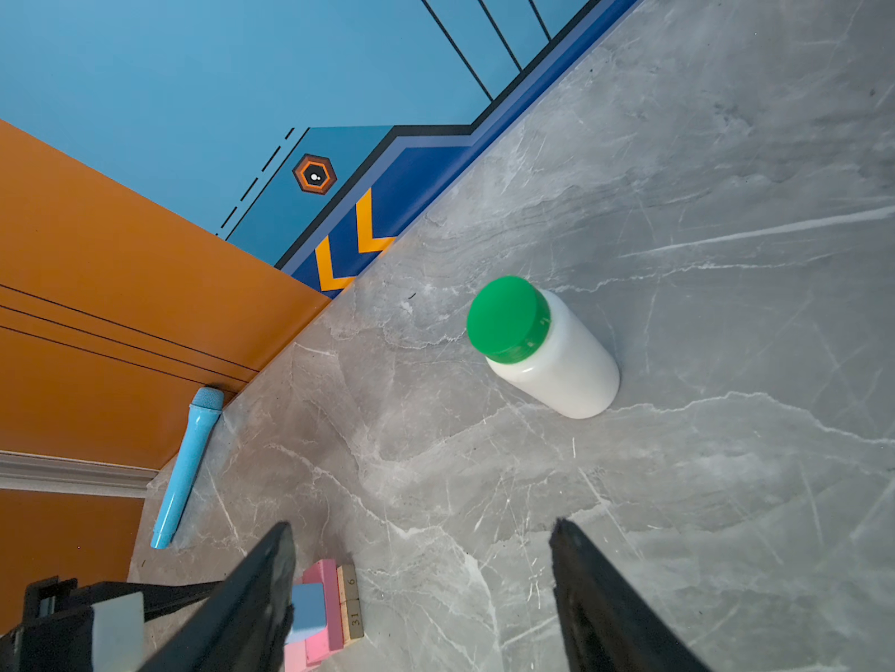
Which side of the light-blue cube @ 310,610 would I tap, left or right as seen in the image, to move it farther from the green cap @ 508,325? right
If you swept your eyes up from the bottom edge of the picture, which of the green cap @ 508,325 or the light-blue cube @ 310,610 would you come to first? the light-blue cube
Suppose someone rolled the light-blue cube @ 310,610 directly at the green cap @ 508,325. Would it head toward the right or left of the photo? right
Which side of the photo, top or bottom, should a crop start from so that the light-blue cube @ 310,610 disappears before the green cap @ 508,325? bottom
